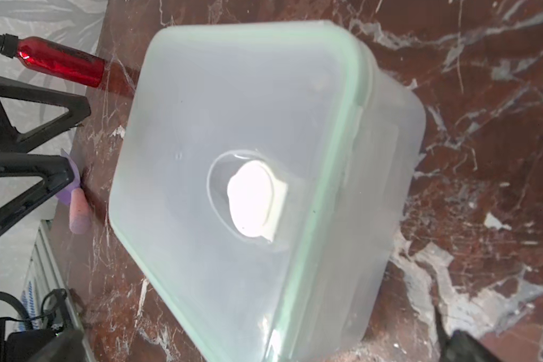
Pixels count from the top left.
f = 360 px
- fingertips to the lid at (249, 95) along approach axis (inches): 3.6
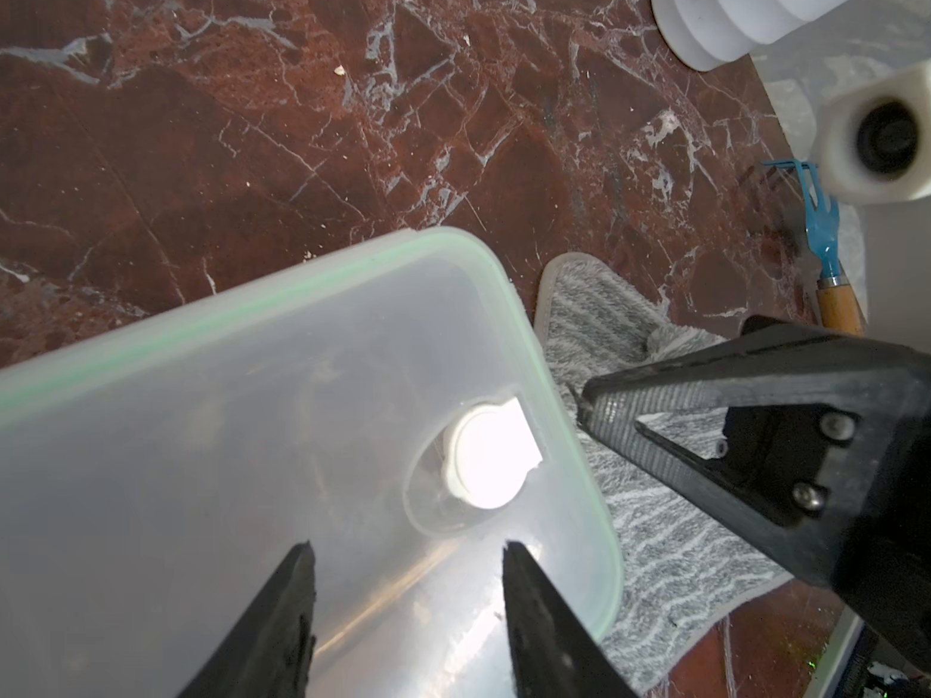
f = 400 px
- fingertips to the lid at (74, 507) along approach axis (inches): 1.5
